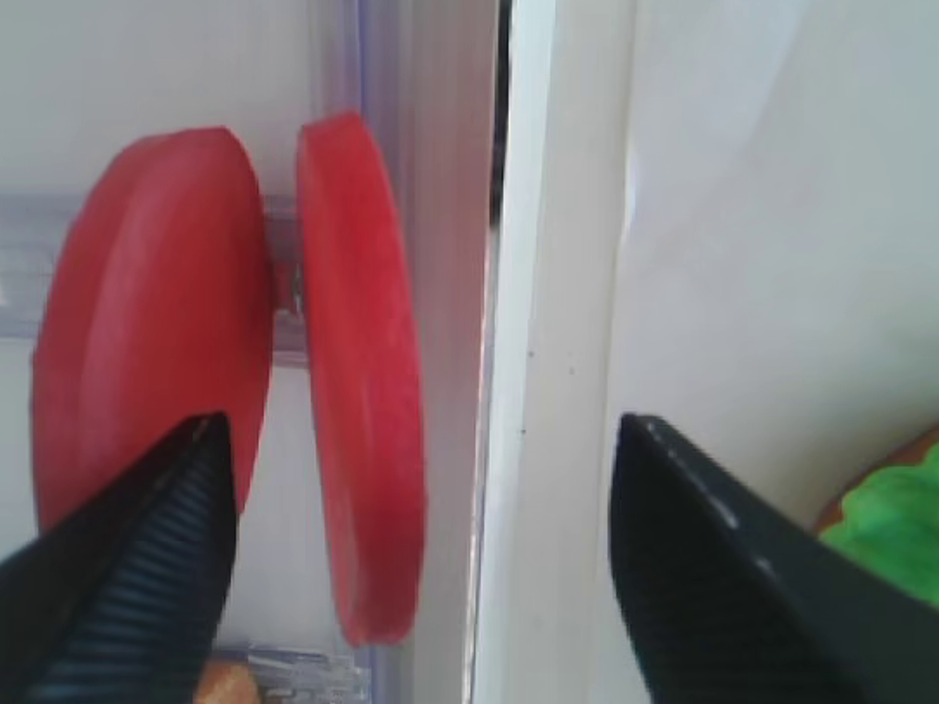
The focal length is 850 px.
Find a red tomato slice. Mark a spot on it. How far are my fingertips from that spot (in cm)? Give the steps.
Where the fingertips would meet: at (424, 448), depth ~ 12.1 cm
Red tomato slice: at (367, 394), depth ~ 10.0 cm
Forward = object depth - fingertip depth = 10.0 - 12.1 = -2.1 cm
Right of the fingertips ~ -0.7 cm
Down from the fingertips ~ -1.1 cm
Total distance = sqrt(forward**2 + right**2 + down**2) = sqrt((-2.1)**2 + (-0.7)**2 + (-1.1)**2) = 2.5 cm
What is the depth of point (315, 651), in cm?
22.7
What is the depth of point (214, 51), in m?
0.167
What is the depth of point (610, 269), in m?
0.177
